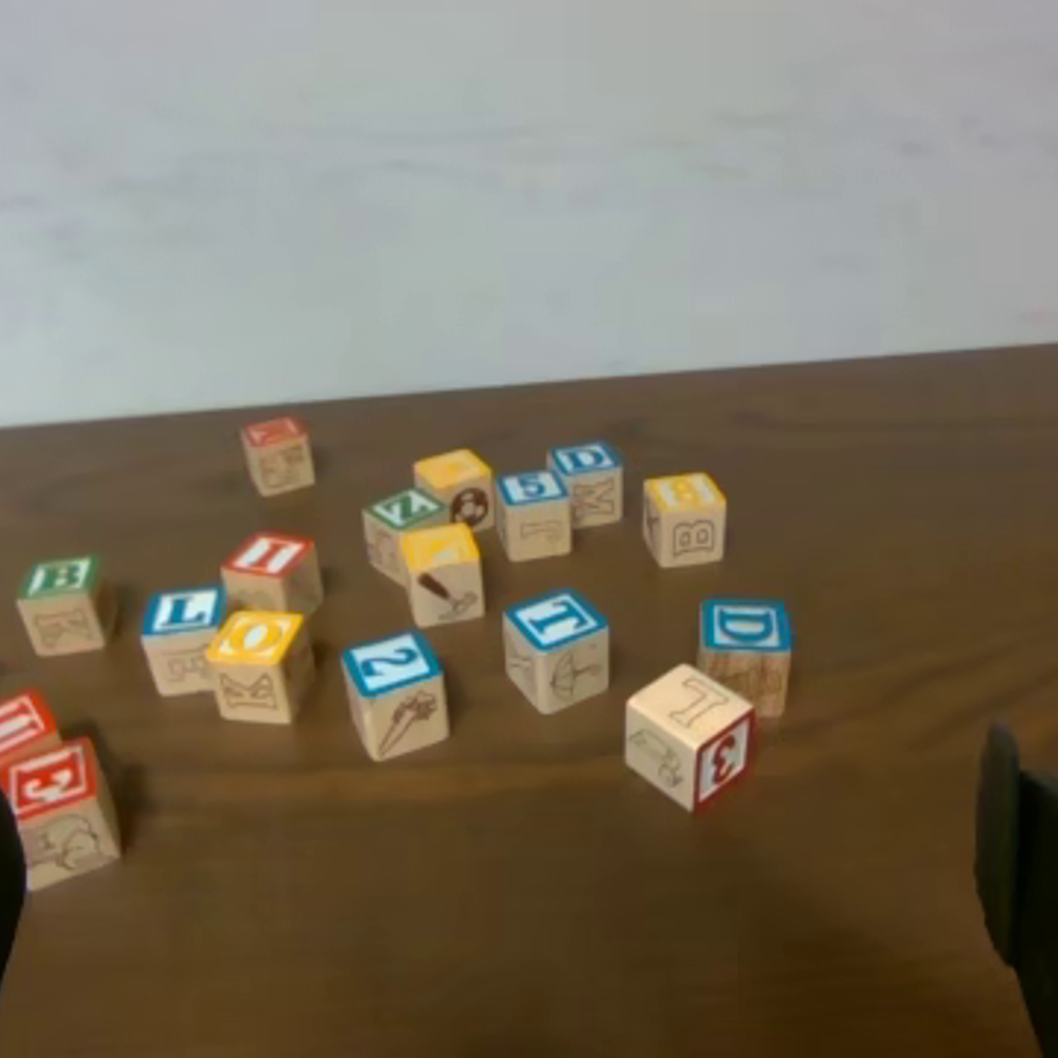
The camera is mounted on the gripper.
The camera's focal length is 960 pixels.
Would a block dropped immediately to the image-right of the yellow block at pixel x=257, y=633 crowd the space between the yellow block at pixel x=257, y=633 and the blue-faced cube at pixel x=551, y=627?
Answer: Yes
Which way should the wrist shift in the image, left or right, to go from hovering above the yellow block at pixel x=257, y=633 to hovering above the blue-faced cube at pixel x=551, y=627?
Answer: Right
